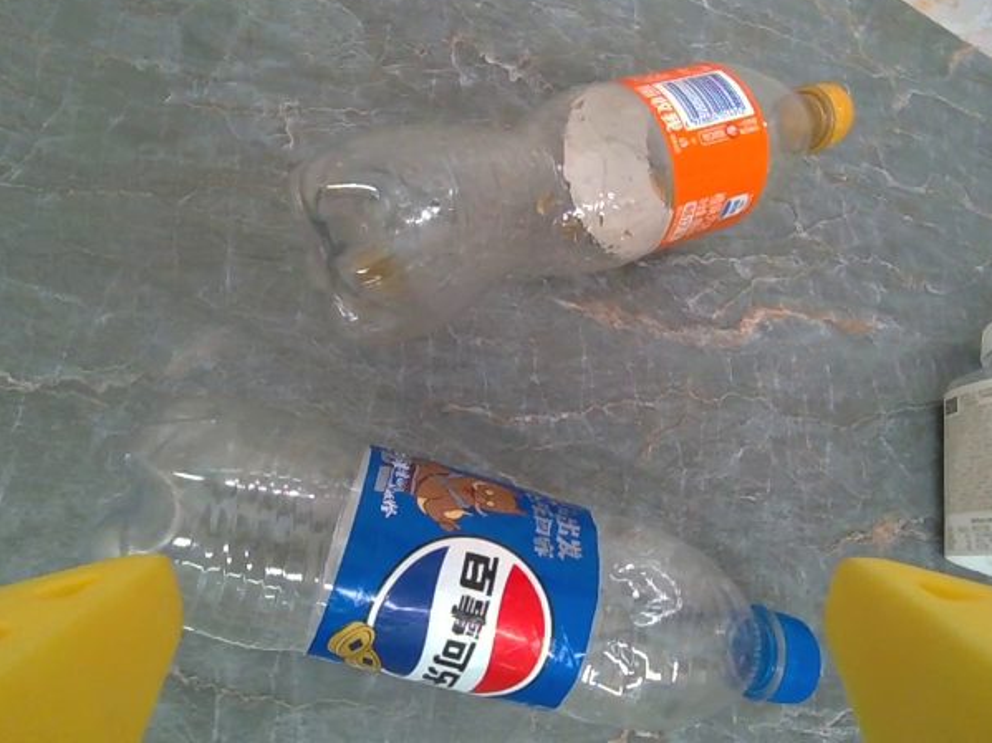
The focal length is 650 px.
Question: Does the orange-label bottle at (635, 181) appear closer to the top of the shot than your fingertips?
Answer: Yep.

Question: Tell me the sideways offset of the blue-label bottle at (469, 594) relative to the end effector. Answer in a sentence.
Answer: The horizontal offset in the image from the tool tip to the blue-label bottle at (469, 594) is 0.9 cm to the left.

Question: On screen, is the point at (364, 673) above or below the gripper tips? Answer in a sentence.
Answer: The point at (364, 673) appears below the gripper tips in the image.

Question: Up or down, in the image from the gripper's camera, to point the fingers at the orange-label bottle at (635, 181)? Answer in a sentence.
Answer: In this camera frame, the fingers aim at the orange-label bottle at (635, 181) once they move up.

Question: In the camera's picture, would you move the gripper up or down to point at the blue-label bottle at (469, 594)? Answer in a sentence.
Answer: To point right at the blue-label bottle at (469, 594), the image-frame shift for the gripper is down.

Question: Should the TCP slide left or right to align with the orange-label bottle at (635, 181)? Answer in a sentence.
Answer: From the hand's current position, the orange-label bottle at (635, 181) is to the right.

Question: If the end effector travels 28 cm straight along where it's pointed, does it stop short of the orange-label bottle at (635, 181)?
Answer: nope

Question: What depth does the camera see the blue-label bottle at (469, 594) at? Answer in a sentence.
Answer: Relative to the camera, the blue-label bottle at (469, 594) sits at a depth of 18.2 cm.

